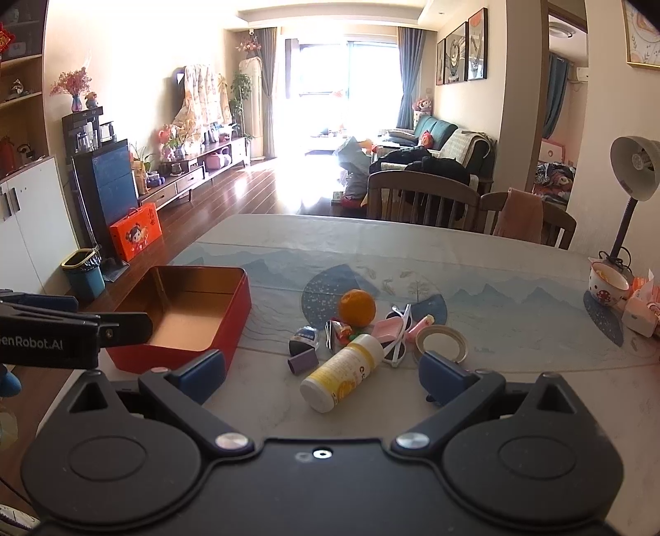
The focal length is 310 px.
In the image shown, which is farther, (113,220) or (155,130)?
(155,130)

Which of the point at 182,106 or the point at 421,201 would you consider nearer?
the point at 421,201

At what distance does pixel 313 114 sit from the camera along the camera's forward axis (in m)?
4.40

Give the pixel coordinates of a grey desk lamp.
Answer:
(633, 165)

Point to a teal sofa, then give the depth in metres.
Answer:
[437,132], 2.831 metres

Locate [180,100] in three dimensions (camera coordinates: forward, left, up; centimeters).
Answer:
(284.2, 167.3, 212.1)

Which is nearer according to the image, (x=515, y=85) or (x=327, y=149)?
(x=515, y=85)

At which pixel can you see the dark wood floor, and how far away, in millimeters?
[247, 190], 3491 millimeters

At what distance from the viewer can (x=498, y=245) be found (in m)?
0.68

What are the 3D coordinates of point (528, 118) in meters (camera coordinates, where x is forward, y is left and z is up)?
(1.588, -1.450, 1.164)

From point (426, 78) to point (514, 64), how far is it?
2.83 m

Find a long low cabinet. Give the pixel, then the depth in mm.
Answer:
[185,177], 2868 mm

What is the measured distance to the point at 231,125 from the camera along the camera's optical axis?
3.89 m

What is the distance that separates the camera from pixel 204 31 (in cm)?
280.6

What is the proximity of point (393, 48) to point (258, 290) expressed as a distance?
4.89m

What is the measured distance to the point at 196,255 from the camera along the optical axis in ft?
2.04

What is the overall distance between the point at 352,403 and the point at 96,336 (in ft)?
0.95

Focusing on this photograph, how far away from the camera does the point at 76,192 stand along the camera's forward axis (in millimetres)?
1593

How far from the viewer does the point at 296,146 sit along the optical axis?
460.5cm

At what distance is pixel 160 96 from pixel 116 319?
347.8cm

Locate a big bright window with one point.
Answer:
[326, 66]

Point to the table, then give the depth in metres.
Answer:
(412, 243), 0.669 metres

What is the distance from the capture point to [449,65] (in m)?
2.73
